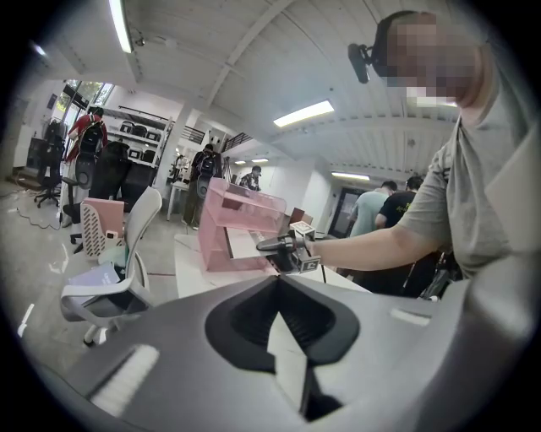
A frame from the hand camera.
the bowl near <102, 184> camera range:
not in frame
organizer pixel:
<227, 216>
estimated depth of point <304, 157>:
3.97 m
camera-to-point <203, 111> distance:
2.36 m
